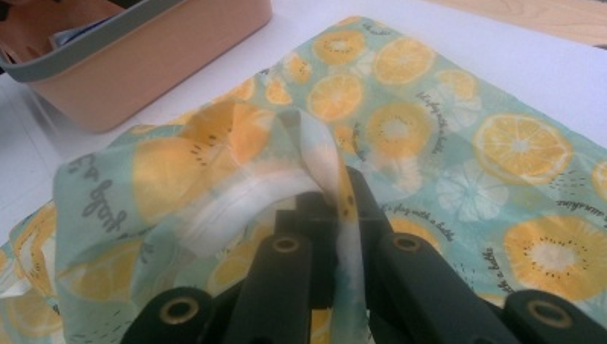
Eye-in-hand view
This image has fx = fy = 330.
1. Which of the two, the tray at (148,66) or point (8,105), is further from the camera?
Of the two, the tray at (148,66) and point (8,105), the farther is point (8,105).
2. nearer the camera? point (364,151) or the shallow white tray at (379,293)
I'd need a view that shows the shallow white tray, and this one doesn't.
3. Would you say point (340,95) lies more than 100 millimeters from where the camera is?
yes
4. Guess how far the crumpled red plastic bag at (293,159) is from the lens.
I can't find the crumpled red plastic bag in this picture.
